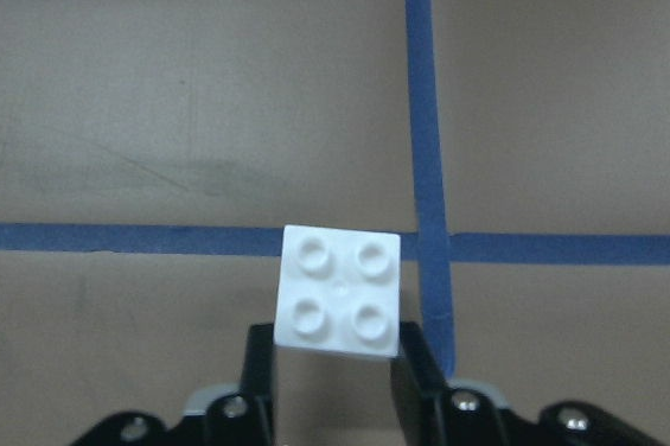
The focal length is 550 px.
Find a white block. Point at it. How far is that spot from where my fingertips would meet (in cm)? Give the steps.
Where the fingertips would meet: pixel (334, 363), depth ≈ 16.0 cm
White block: pixel (339, 274), depth ≈ 14.5 cm
Forward = object depth - fingertip depth = 14.5 - 16.0 = -1.5 cm
Right of the fingertips ≈ 0.0 cm
Down from the fingertips ≈ -2.9 cm
Straight-line distance = √(forward² + right² + down²) = √((-1.5)² + 0.0² + (-2.9)²) = 3.3 cm
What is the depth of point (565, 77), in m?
0.20
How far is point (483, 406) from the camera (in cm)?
11.2
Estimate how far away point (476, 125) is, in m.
0.20
